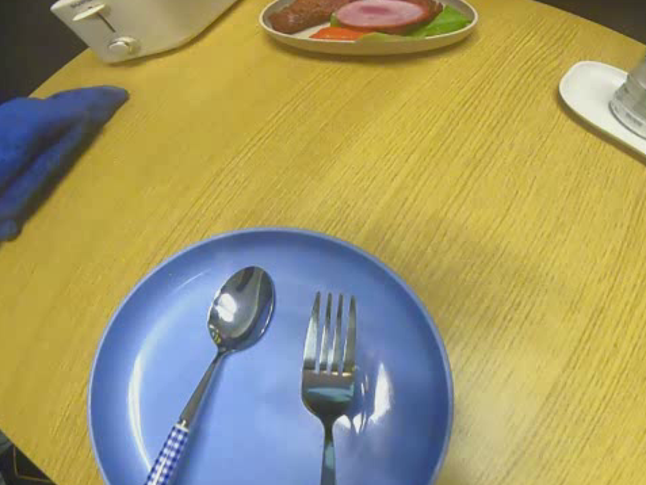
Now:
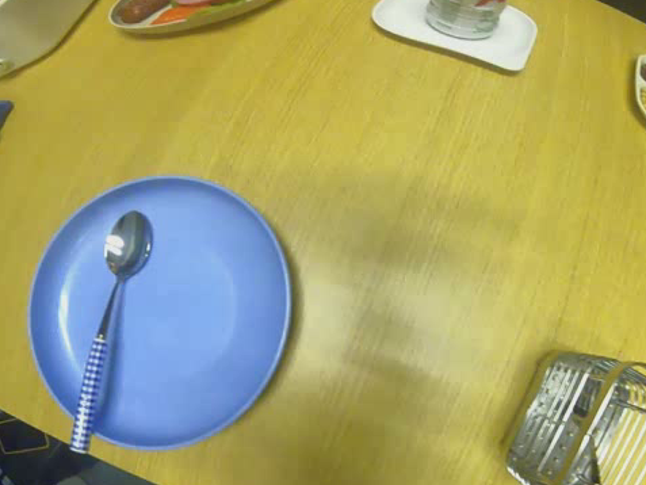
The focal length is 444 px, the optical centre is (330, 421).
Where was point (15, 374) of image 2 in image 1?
[58, 420]
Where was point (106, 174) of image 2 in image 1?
[227, 206]
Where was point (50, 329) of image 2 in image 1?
[117, 387]
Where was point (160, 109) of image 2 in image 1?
[310, 145]
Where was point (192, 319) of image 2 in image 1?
[304, 424]
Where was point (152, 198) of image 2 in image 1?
[284, 256]
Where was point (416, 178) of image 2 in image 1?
[598, 305]
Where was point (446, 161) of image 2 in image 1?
[629, 291]
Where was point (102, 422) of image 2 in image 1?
out of view
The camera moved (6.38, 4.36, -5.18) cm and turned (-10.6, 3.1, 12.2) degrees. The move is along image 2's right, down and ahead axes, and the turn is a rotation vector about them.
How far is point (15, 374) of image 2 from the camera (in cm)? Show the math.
Match in image 1: (58, 420)
Lens distortion: too large to triangulate
Depth by eye ≈ 32.3 cm
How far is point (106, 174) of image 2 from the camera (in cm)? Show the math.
Match in image 1: (227, 206)
Lens distortion: too large to triangulate
Depth by eye ≈ 27.5 cm
